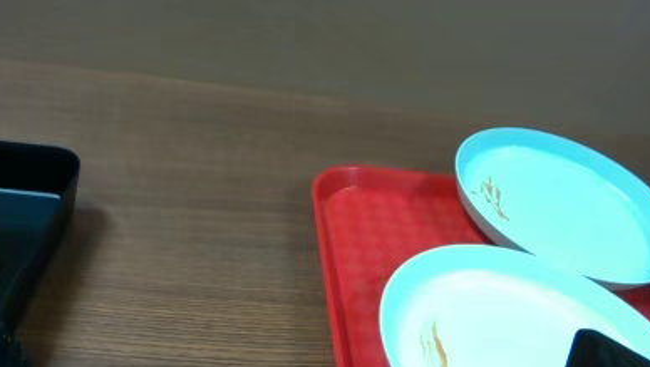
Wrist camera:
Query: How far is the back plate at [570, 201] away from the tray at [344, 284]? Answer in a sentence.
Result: distance from the back plate at [570, 201] to the tray at [344, 284] is roughly 9.4 inches
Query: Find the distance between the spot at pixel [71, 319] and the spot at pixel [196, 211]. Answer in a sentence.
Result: The spot at pixel [196, 211] lies at a distance from the spot at pixel [71, 319] of about 5.0 inches.
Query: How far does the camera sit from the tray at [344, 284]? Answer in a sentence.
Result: The tray at [344, 284] is at a depth of 14.3 inches.
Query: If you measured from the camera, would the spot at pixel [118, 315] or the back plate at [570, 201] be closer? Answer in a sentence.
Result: Between the spot at pixel [118, 315] and the back plate at [570, 201], the one closer to the camera is the spot at pixel [118, 315].
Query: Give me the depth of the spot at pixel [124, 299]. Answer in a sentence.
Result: The distance from the camera to the spot at pixel [124, 299] is 12.4 inches.
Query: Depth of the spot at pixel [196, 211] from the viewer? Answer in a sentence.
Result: The image puts the spot at pixel [196, 211] at a depth of 15.7 inches.
